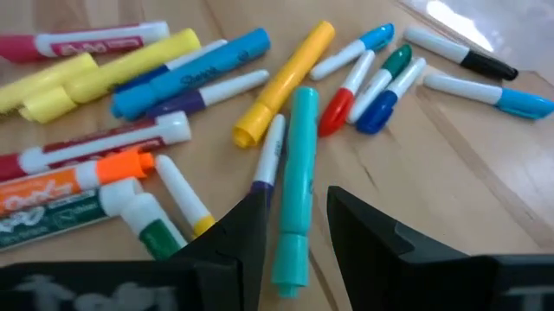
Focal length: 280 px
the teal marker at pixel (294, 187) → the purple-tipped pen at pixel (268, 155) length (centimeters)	2.7
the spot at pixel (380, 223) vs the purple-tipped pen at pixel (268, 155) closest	spot at pixel (380, 223)
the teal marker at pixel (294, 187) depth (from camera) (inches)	6.1
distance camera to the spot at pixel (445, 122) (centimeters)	19.5
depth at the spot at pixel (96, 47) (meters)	0.210
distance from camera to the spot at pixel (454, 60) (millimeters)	219
